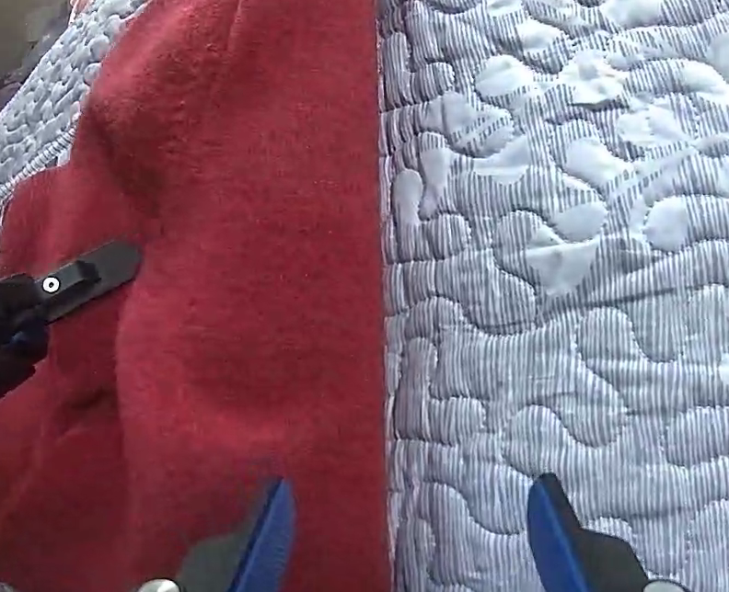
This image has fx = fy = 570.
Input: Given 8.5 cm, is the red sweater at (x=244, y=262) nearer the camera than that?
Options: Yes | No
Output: No
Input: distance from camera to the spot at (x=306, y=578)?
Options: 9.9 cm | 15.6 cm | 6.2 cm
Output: 15.6 cm
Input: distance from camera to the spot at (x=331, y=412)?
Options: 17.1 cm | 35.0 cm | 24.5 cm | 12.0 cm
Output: 17.1 cm
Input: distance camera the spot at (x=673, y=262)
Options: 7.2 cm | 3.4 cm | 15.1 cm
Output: 15.1 cm
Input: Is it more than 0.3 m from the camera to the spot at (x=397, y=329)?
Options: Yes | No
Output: No
